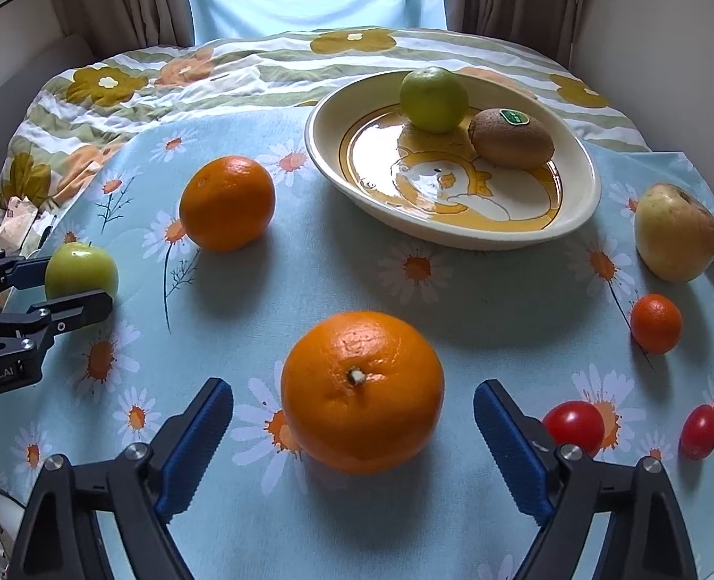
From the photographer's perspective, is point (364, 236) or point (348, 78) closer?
point (364, 236)

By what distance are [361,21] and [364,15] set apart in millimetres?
34

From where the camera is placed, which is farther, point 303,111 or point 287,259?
point 303,111

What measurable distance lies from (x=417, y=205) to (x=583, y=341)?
0.403ft

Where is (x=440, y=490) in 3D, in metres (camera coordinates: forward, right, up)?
(0.116, 0.036, -0.084)

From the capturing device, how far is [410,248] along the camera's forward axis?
7.01 inches

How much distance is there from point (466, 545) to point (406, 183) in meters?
0.199

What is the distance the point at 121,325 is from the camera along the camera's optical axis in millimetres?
163

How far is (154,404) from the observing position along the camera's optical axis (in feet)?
0.453

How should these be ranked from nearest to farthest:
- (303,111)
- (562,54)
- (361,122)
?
(361,122), (303,111), (562,54)

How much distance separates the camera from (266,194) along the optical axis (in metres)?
0.166

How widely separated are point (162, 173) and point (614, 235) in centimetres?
36.4

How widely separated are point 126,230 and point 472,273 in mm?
245

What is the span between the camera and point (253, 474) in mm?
122

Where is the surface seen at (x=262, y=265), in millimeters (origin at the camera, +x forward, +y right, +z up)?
(178, -53, 14)

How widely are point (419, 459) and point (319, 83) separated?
2.587 feet

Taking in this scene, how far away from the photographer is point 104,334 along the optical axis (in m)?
0.159

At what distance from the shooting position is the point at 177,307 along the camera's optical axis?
0.167 metres

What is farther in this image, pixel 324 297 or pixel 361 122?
pixel 361 122

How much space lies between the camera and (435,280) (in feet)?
0.549

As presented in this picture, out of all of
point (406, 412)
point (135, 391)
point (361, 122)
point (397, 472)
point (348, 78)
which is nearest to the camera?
point (406, 412)

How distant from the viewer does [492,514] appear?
107 mm

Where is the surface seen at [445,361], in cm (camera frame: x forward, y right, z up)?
(14.5, 4.1, -3.3)
